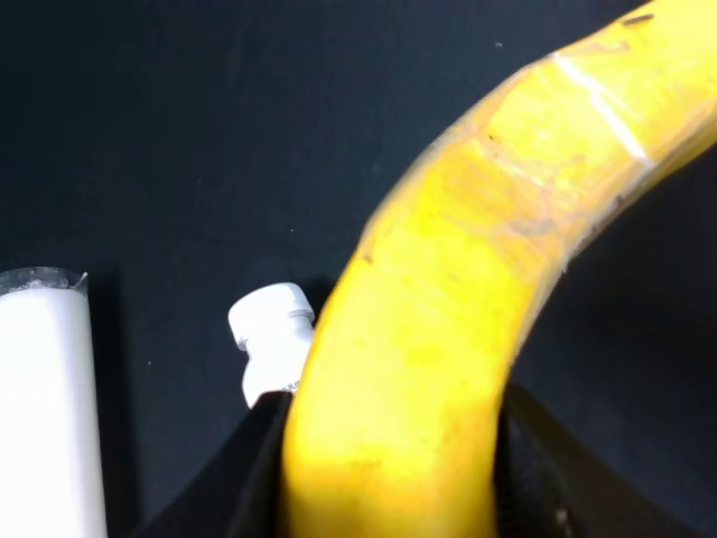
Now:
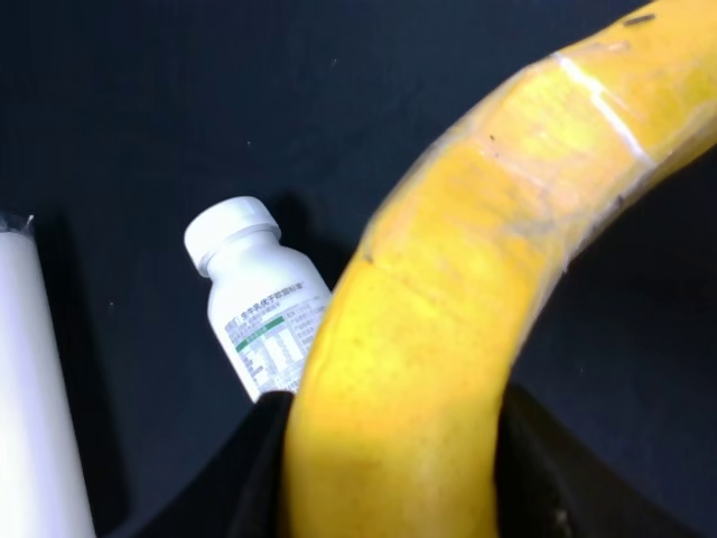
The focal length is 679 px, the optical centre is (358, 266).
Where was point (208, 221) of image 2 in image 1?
[252, 303]
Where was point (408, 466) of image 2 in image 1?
moved
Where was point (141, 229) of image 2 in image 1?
[184, 296]
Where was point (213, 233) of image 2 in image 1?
[256, 314]
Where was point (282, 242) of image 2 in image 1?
[311, 324]
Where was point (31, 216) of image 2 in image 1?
[85, 274]
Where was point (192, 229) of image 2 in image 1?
[236, 308]
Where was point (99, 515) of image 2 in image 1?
out of view
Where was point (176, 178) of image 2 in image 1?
[221, 254]
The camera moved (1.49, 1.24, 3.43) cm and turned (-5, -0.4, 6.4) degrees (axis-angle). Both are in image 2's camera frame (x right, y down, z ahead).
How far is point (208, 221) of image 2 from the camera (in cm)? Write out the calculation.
In image 1: (252, 303)
Lens distortion: small
With the camera's turn undone = (252, 303) rotated by (5, 0.4, -6.4) degrees = (258, 255)
Parallax in x = 258 − 208 = 50 px
Pixels from centre = 258 − 358 = -100 px
Depth = (focal length × move right − pixels from centre × move ahead) / parallax = (679 × 1.49 − (-100) × 3.43) / 50 = (1011.71 − (-343)) / 50 = 1354.71 / 50 = 27.1 cm
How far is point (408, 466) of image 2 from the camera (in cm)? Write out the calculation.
In image 1: it moved, so can't triangulate
Estimated depth ≈ 8.3 cm
